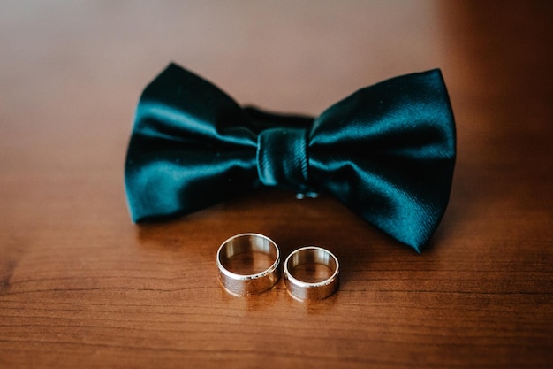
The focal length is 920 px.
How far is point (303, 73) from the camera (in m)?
0.438
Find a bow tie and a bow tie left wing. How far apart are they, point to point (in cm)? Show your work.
Bow tie: pixel (298, 151), depth ≈ 31.6 cm
Bow tie left wing: pixel (187, 147), depth ≈ 33.8 cm
Gap in the image plane ≈ 4.0 cm
Depth gap = 33.8 - 31.6 = 2.2 cm
Straight-line distance = sqrt(gap in the image plane^2 + depth gap^2) = sqrt(4.0^2 + 2.2^2) = 4.6 cm
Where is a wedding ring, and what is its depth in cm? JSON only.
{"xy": [248, 264], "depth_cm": 31.8}
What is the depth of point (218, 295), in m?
0.301
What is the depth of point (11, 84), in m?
0.442
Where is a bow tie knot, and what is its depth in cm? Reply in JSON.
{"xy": [284, 158], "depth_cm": 31.5}
